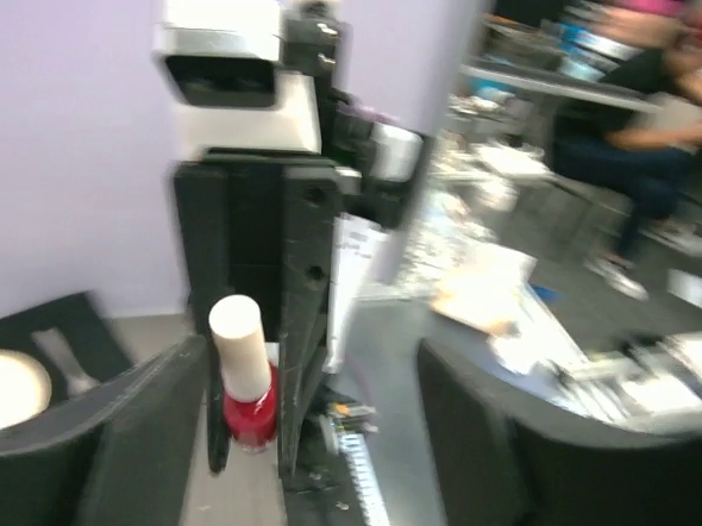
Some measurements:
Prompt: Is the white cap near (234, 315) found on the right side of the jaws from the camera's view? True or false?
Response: False

